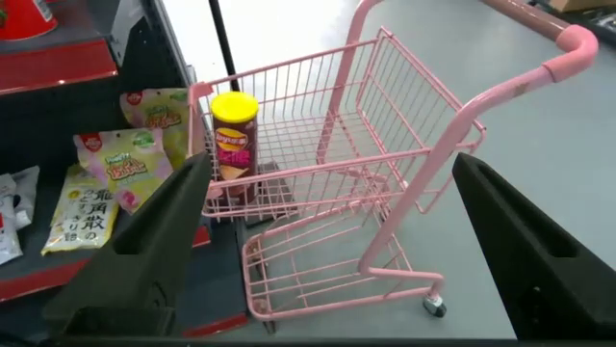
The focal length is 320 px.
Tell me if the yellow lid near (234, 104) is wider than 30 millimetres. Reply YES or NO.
YES

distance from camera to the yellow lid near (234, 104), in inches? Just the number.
18.4

